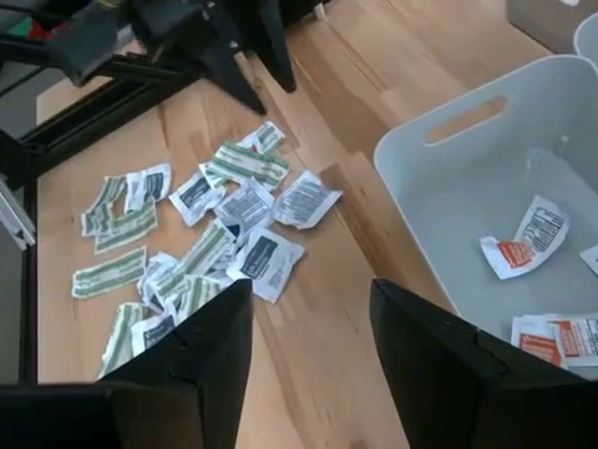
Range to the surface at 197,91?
About 48.1cm.
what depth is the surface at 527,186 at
Its depth is about 29.8cm.
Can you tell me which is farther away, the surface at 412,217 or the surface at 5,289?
The surface at 5,289 is further.
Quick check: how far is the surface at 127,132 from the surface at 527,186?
Estimated: 42.9cm.
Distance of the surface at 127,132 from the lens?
Roughly 48.7cm from the viewpoint.
